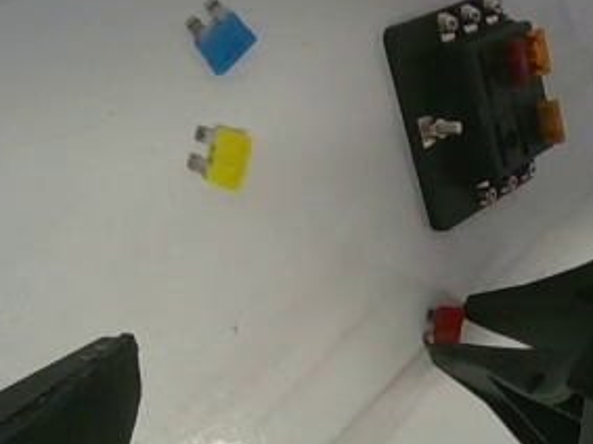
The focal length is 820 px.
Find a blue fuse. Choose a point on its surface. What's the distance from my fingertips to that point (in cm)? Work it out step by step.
Where the fingertips would meet: at (334, 345), depth ~ 15.0 cm
Blue fuse: at (223, 38), depth ~ 26.6 cm
Forward = object depth - fingertip depth = 26.6 - 15.0 = 11.6 cm
Right of the fingertips ~ -4.1 cm
Down from the fingertips ~ -8.5 cm
Straight-line distance = sqrt(forward**2 + right**2 + down**2) = sqrt(11.6**2 + (-4.1)**2 + (-8.5)**2) = 15.0 cm
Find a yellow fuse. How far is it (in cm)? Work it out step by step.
Position in the image: (223, 164)
Edges: (213, 183), (226, 128)
Size in pixels = sqrt((226 - 213)**2 + (183 - 128)**2) = 57 px
True size ~ 1.9 cm
Distance = focal length * true size / size in pixels = 820 * 1.9 / 57 = 27.3 cm
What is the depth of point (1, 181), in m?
0.224
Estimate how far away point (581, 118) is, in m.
0.409
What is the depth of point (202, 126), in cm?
26.5
